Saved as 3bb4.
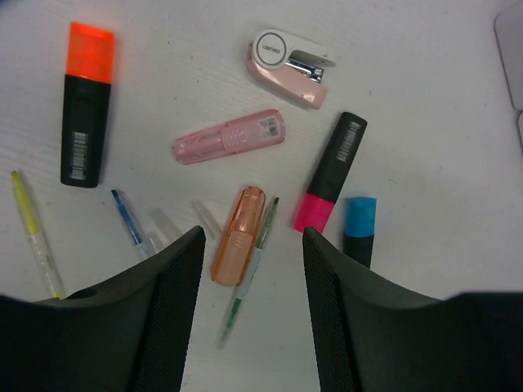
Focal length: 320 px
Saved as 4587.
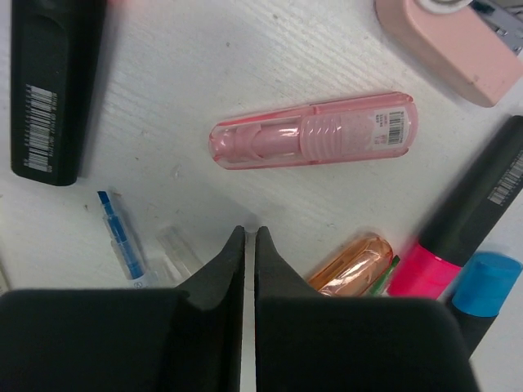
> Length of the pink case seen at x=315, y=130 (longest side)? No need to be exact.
Roughly 85 millimetres at its longest.
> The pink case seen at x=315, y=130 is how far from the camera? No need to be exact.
Looks like 126 millimetres.
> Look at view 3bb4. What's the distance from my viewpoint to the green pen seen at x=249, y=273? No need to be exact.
276 millimetres, roughly.
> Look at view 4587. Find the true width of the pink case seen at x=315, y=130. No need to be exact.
The pink case seen at x=315, y=130: about 24 millimetres.
